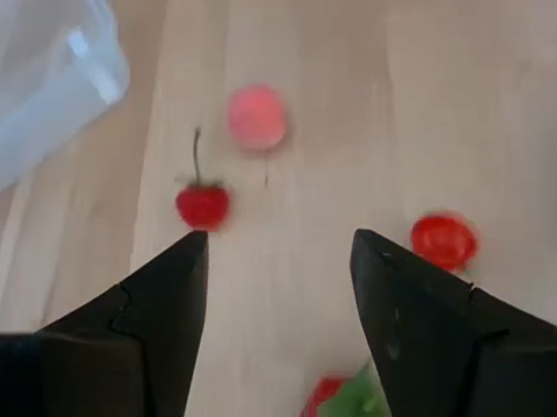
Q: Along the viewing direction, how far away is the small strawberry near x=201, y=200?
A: Maybe 217 millimeters.
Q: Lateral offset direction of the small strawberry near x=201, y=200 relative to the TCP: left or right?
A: My answer: left.
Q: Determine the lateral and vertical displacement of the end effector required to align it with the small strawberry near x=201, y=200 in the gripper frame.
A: Shift 31 millimeters left and 29 millimeters down.
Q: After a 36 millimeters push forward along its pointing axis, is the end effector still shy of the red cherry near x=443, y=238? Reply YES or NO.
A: YES
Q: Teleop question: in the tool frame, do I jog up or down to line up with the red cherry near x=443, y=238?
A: The gripper should go down.
